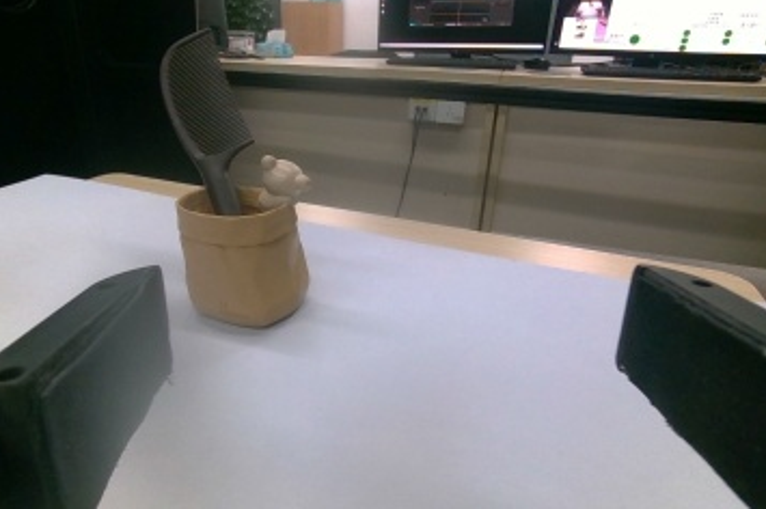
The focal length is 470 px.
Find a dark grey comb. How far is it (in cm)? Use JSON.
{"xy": [212, 134], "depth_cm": 33.3}
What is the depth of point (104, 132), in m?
1.455
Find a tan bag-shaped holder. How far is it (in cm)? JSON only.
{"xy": [249, 277], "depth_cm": 29.3}
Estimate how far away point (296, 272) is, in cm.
31.8
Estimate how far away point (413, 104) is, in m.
1.453
